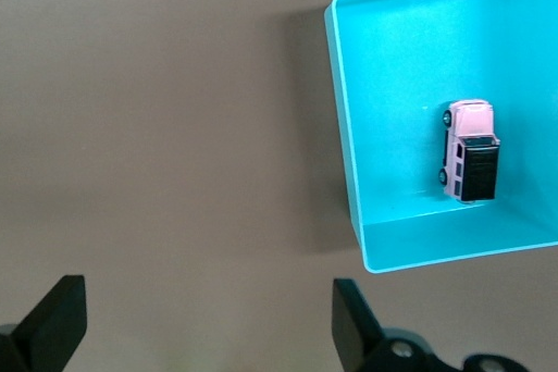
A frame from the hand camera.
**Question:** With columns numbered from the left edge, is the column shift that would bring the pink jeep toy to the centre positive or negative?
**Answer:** negative

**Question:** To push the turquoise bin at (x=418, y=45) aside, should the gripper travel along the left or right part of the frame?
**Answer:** right

